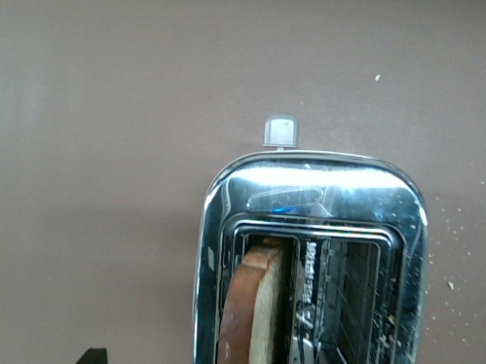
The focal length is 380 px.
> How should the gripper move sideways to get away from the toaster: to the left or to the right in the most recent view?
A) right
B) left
B
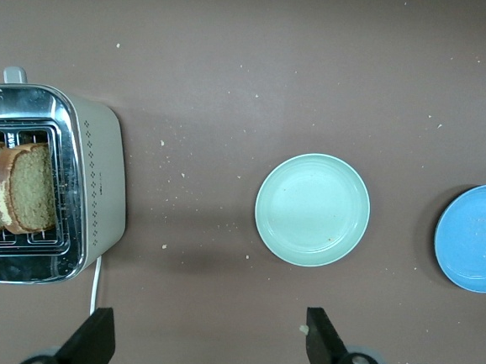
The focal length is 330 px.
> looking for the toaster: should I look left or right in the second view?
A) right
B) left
B
